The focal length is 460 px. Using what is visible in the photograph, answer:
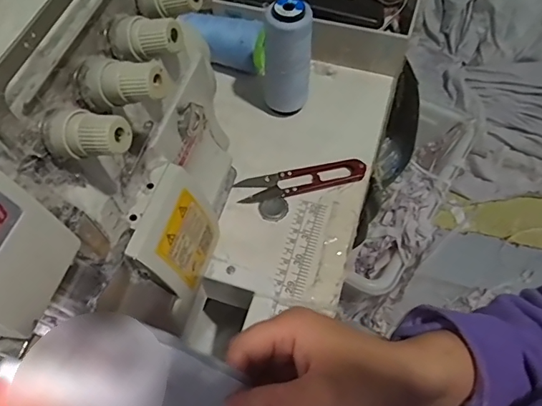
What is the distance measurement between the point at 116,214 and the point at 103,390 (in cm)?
9.1

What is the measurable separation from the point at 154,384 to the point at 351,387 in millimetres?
108

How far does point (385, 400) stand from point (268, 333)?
0.251 ft

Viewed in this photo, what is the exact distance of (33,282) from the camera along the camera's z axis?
18.4 cm

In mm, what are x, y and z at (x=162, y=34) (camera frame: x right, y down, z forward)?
(-53, -83, 224)

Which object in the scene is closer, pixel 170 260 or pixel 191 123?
pixel 170 260

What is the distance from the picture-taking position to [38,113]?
20.1 cm

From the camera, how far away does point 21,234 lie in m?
0.17

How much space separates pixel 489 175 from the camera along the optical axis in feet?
4.41

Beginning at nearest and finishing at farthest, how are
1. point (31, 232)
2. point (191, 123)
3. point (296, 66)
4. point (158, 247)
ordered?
point (31, 232) → point (158, 247) → point (191, 123) → point (296, 66)

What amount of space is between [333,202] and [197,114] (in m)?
0.15

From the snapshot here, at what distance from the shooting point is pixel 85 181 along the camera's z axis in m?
0.23

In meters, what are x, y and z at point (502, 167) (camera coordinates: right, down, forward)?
(0.663, -0.101, 1.345)

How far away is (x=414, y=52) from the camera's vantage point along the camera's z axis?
4.749 feet

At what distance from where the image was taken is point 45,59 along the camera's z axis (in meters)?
0.20

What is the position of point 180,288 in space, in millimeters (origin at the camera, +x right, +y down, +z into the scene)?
(-63, 59, 312)

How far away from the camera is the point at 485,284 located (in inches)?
47.44

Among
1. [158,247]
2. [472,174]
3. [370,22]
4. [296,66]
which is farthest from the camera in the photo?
[472,174]

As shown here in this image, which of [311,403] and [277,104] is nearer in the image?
[311,403]

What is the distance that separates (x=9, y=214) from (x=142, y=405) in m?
0.12

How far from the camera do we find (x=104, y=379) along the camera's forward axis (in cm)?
23.2

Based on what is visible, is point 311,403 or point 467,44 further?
point 467,44

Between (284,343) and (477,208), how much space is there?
120.1 centimetres
